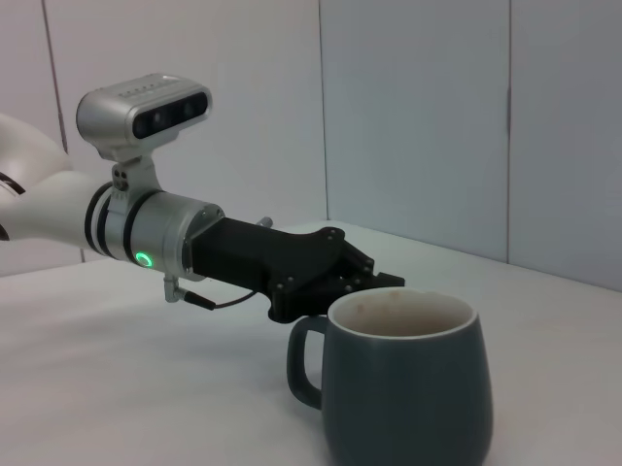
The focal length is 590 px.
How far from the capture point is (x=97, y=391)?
0.44m

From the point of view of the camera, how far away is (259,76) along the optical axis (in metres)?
0.91

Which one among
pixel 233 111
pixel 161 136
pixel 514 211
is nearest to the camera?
pixel 161 136

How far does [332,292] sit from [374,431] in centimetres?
11.2

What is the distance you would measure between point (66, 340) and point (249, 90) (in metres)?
0.49

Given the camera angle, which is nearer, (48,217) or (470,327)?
(470,327)

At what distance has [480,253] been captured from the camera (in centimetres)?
75.1

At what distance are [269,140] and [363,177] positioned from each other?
0.534ft

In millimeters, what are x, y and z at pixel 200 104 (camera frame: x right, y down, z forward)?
(-88, -98, 442)

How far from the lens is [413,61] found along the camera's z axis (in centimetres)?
78.5

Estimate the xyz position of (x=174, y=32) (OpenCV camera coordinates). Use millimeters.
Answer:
(-200, -283, 830)

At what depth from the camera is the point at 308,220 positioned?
3.323ft

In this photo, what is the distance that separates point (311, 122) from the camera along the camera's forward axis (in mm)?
976

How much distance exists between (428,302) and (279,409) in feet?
0.42

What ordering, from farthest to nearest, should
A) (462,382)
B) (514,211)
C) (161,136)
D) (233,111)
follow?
(233,111) → (514,211) → (161,136) → (462,382)

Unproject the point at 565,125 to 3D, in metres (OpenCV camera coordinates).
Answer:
(0.256, -0.113, 0.615)

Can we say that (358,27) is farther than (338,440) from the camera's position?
Yes

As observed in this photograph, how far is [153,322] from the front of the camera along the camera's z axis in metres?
0.58

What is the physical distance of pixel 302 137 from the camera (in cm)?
97.4

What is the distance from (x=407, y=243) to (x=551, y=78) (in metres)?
0.31

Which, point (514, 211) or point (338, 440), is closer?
point (338, 440)

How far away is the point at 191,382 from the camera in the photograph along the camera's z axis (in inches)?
17.72

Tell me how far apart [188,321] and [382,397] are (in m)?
0.32
